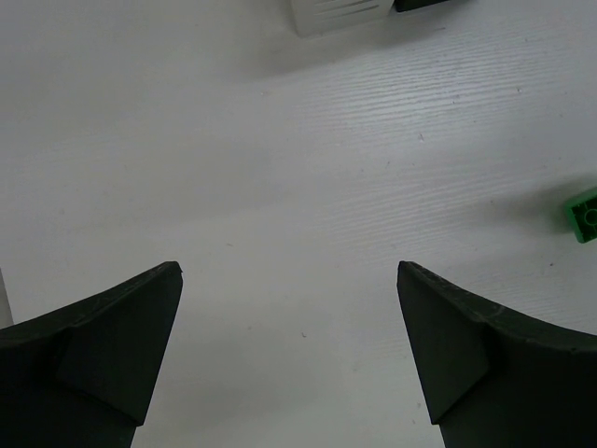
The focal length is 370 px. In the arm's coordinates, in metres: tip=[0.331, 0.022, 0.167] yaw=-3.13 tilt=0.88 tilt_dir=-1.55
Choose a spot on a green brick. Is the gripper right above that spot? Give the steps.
Green brick: pixel (581, 207)
Going straight down, the gripper lands at: (296, 246)
Gap right in the image ≈ 0.224 m
Gap up in the image ≈ 0.029 m
Image right, in the arm's axes = (cos(yaw), sin(yaw)) = (cos(-3.13), sin(-3.13)) = (-1.000, -0.012)
Image up, in the arm's axes = (-sin(yaw), cos(yaw)) = (0.012, -1.000)
Move = gap right × image right + gap up × image up = 0.224 × (-1.000, -0.012) + 0.029 × (0.012, -1.000) = (-0.224, -0.032) m
New position = tip + move = (0.331, 0.022) + (-0.224, -0.032) = (0.107, -0.010) m
Distance to move = √((-0.224)² + (-0.032)²) = 0.226 m
Lined up (within 0.02 m)? 0.226 ≥ 0.02, so no
